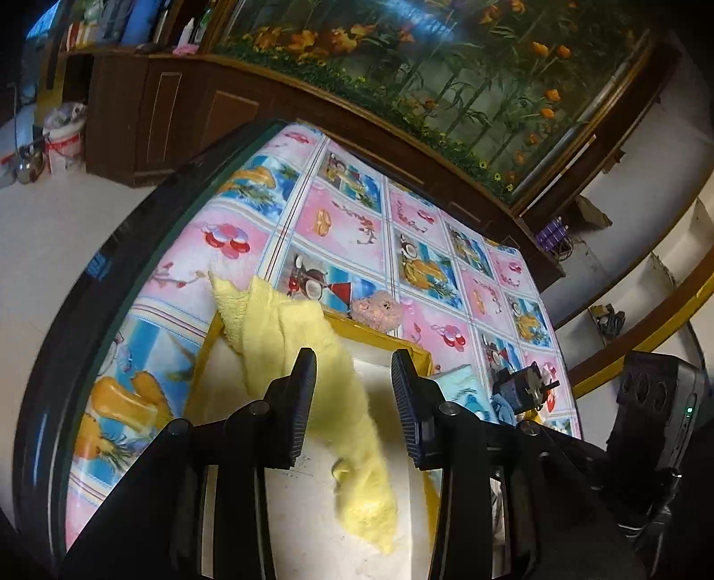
[request] how far is the spot at (487, 427) from the spot at (353, 138) in real life
Give it in centimetres. Just the number.
[reply] 123.5
[request] how far is the spot at (267, 324) from the spot at (314, 314) in real life
Give it in centimetres. Just the number.
[reply] 3.1
[request] how far is the spot at (284, 203) from the spot at (579, 291) in real life
Give it in centimetres. Just the number.
[reply] 185.1
